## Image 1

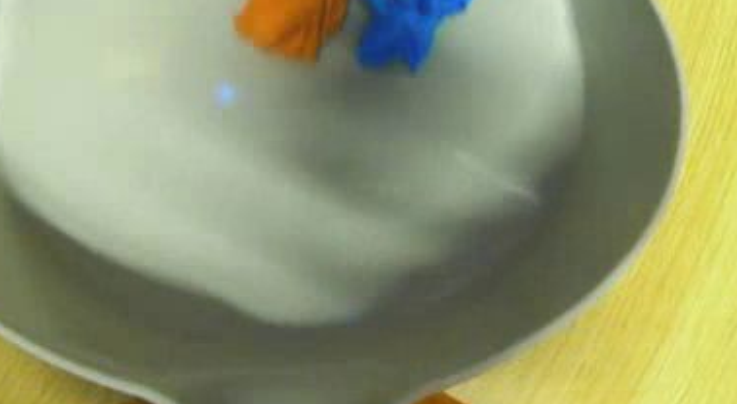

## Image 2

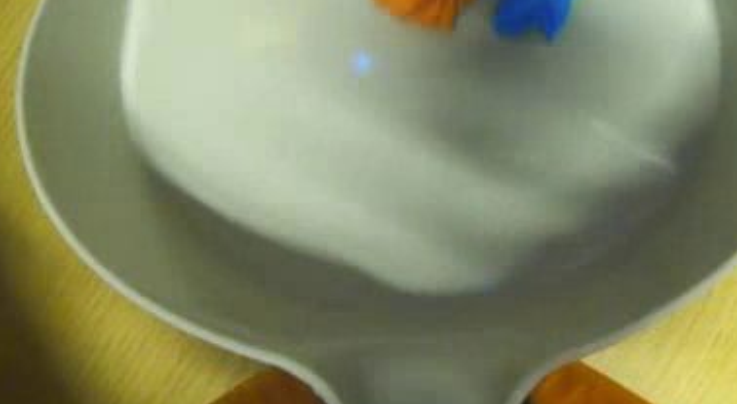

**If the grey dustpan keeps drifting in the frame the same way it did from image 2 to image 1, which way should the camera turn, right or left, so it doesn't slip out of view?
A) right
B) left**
B)

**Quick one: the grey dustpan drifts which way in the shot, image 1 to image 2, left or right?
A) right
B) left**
A)

